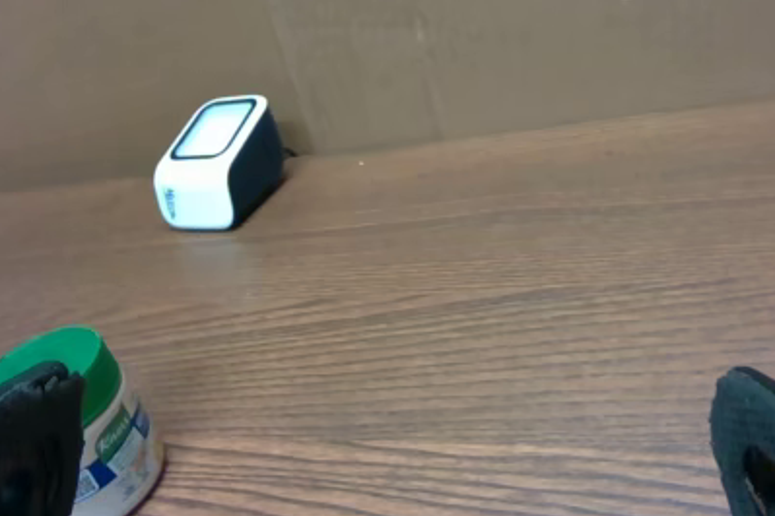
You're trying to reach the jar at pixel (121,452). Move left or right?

Left

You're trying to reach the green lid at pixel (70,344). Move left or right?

Left

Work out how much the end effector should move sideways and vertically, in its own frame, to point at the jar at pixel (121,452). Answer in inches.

5.6 inches left; 7.2 inches down

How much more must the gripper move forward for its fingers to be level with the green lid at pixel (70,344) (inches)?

7.0 inches

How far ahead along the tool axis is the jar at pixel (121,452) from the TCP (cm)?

14.7 centimeters

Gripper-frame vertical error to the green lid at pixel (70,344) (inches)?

5.6 inches down

